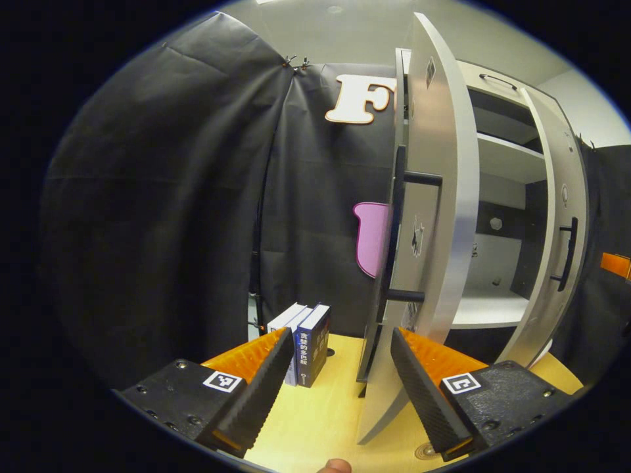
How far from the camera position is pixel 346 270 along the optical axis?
70.5cm

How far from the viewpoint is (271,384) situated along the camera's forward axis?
8.1 cm

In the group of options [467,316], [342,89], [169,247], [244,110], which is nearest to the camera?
[467,316]

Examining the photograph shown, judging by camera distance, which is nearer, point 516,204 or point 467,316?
point 467,316

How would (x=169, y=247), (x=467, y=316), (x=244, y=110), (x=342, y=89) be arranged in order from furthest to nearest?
1. (x=342, y=89)
2. (x=244, y=110)
3. (x=169, y=247)
4. (x=467, y=316)

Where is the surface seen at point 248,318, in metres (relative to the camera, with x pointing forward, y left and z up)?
(0.647, 0.240, -0.313)

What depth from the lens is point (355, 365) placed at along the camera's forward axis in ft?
1.805

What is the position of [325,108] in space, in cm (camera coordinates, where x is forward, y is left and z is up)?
(66.8, -1.8, 55.5)

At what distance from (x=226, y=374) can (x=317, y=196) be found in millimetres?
684

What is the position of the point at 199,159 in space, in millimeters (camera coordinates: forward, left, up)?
(446, 304, 220)

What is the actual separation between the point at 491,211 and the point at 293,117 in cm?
79.3

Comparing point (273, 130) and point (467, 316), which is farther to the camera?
point (273, 130)

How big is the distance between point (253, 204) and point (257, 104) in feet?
1.280

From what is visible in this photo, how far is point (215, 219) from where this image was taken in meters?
0.543

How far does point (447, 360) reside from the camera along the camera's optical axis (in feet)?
0.252

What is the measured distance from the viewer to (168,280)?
0.423 m

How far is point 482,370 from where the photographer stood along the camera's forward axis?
53mm

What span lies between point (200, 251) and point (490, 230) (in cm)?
85.5

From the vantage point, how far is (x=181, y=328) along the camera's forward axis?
450mm

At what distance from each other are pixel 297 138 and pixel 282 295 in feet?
2.137

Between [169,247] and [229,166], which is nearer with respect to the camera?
[169,247]

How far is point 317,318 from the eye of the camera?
1.527 ft

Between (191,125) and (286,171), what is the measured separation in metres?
0.382
